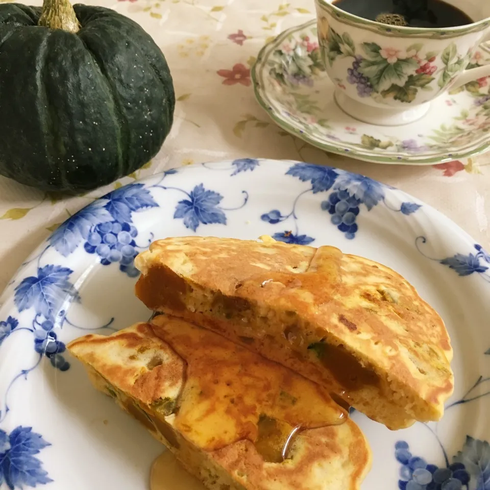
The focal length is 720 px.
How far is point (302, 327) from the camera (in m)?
0.254
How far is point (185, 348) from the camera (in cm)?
26.5
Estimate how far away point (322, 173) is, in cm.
32.6
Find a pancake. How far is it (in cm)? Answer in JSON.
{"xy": [311, 318], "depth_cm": 25.0}
